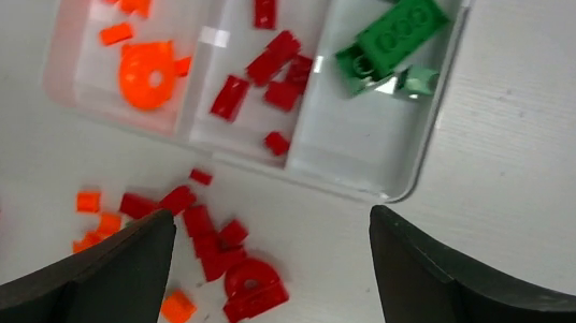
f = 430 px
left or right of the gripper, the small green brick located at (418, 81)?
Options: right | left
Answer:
right
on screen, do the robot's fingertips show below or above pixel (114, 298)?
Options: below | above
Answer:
above
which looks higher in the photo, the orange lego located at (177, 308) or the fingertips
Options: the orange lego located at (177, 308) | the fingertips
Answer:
the fingertips
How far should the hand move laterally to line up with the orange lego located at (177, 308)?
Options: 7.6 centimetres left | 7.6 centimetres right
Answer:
7.6 centimetres left
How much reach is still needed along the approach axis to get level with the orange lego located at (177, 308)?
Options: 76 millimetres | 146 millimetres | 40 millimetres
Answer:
40 millimetres
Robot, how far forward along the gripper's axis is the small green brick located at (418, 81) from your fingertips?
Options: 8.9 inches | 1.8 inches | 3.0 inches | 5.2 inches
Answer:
5.2 inches
